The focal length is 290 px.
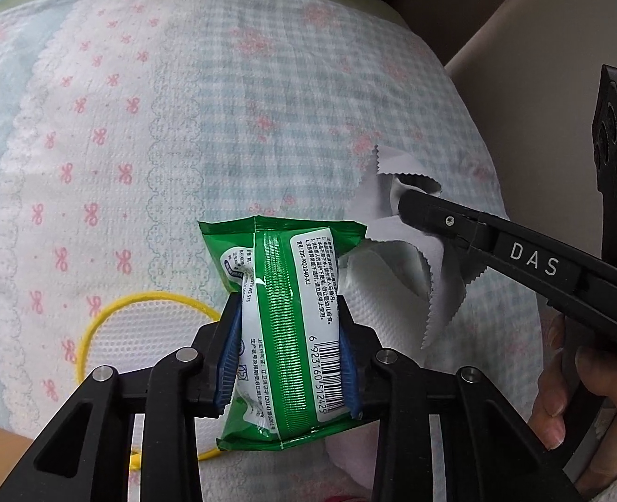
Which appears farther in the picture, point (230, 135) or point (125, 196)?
point (230, 135)

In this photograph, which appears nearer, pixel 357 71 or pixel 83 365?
pixel 83 365

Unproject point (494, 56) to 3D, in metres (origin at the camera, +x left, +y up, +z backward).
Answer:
(-0.375, 0.367, -0.373)

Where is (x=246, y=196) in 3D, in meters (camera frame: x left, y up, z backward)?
(0.045, 0.039, -0.203)

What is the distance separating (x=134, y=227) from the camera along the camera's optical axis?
0.550ft

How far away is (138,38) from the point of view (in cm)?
19.4

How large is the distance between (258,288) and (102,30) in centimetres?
33.2

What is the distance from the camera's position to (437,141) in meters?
0.31

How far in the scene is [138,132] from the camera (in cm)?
18.1

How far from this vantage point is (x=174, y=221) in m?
0.18

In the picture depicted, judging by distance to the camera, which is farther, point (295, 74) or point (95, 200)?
point (295, 74)

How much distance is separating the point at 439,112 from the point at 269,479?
0.44 metres

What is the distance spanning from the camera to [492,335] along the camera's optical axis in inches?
10.25

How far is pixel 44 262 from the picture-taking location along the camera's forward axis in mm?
135

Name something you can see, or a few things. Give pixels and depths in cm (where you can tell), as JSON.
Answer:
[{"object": "green wet-wipe packet", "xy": [288, 317], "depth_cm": 10.0}, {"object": "bed cover", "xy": [125, 131], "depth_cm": 17.6}, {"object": "white textured cloth", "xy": [381, 317]}]

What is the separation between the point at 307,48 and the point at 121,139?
8.94 inches

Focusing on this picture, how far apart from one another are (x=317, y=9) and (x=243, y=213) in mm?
342

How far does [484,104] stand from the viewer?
0.43m
